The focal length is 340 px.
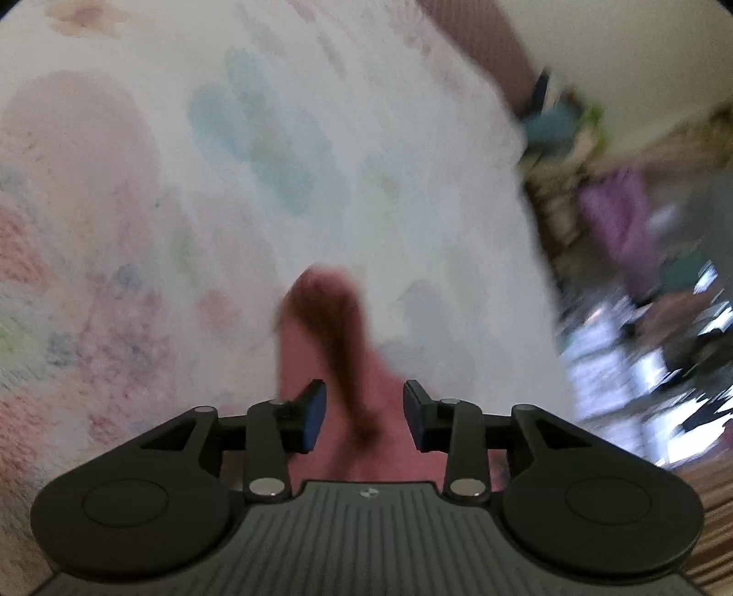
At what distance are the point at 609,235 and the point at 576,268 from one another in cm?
32.2

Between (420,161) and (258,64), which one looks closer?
(258,64)

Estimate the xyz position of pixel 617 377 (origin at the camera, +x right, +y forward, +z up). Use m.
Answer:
(2.393, 2.594, -0.673)

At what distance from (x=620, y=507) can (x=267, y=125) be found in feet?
0.772

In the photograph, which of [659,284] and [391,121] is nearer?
[391,121]

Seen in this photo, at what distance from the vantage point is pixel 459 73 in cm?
114.2

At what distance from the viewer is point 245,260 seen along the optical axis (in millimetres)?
141

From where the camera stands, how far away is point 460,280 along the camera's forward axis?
36.7 centimetres

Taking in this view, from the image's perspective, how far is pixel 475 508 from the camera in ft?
0.186

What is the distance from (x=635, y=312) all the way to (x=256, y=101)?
284.0 cm

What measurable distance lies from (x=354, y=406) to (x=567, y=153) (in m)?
2.116

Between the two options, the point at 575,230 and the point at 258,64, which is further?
the point at 575,230

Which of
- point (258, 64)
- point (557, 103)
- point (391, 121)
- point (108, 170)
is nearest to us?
point (108, 170)

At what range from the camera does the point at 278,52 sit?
0.752ft

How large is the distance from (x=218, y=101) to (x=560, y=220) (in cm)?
195.2

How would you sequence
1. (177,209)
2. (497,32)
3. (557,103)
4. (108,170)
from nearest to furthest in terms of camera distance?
(108,170)
(177,209)
(497,32)
(557,103)

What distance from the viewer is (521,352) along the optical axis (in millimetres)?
504

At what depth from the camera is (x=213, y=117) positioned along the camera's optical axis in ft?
0.487

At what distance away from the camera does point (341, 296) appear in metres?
0.153

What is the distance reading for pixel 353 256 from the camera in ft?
0.702

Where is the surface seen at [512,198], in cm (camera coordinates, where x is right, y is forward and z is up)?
(55.0, 117.2, 40.9)

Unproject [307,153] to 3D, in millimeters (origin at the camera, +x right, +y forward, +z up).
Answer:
(-40, 211, 102)

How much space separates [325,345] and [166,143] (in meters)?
0.117
